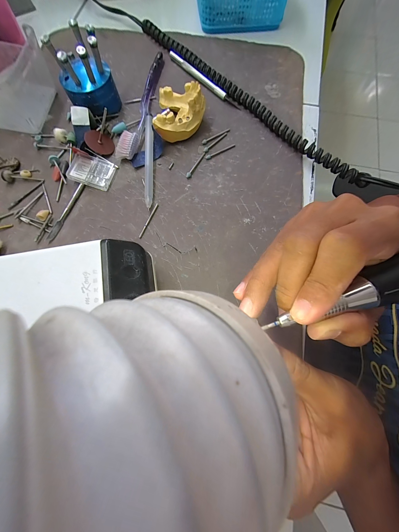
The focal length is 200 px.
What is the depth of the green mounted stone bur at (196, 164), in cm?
24.2
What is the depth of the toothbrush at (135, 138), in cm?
26.4
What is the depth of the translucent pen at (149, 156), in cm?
23.9
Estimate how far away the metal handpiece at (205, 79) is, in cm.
28.0
